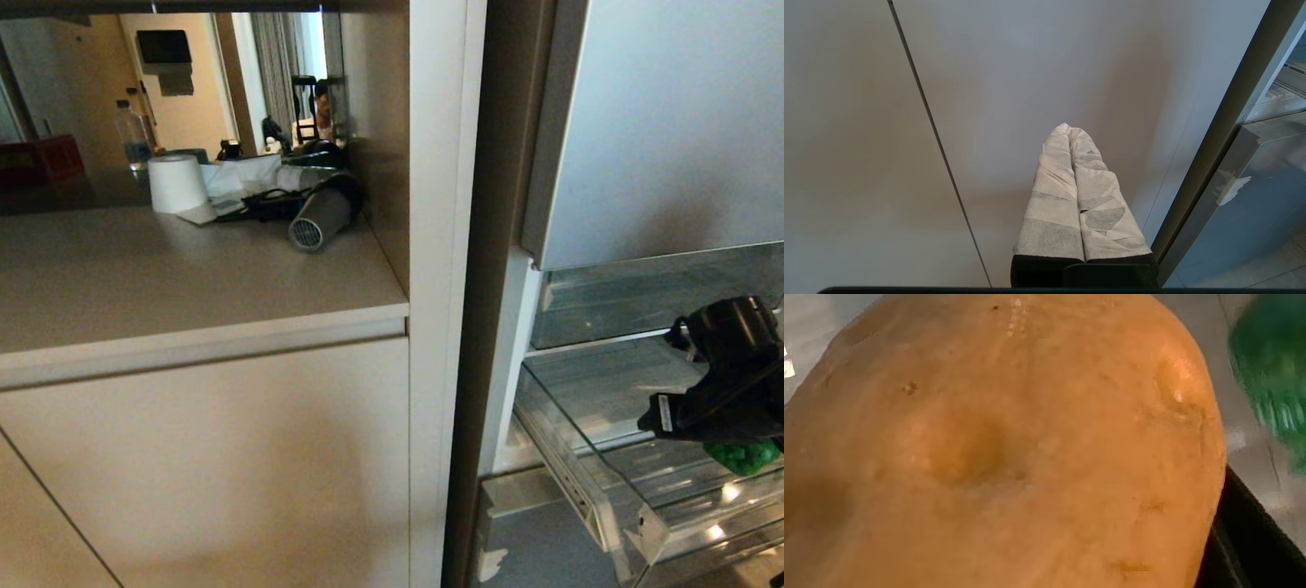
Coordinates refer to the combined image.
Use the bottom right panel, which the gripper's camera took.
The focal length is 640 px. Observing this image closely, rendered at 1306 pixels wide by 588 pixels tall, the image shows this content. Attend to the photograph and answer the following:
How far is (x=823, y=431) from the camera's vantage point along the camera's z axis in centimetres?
7.6

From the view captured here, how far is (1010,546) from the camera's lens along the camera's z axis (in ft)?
0.23

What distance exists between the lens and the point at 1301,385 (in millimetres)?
168

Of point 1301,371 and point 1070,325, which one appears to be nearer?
point 1070,325

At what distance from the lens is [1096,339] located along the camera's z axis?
0.273ft

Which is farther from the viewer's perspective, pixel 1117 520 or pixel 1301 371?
pixel 1301 371

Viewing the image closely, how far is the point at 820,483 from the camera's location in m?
0.07

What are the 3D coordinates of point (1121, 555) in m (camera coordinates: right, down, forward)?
(0.008, 0.013, 0.078)

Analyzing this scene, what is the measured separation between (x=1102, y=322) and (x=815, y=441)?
0.130ft

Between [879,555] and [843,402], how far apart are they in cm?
2.0

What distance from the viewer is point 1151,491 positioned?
0.08 m

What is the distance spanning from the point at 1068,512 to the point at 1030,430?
0.01 metres

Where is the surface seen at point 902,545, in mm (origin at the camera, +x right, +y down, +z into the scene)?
(-16, 12, 70)

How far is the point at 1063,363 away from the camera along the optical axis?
0.263ft

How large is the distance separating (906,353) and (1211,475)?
4.4 centimetres

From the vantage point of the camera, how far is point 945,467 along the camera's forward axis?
0.07 metres
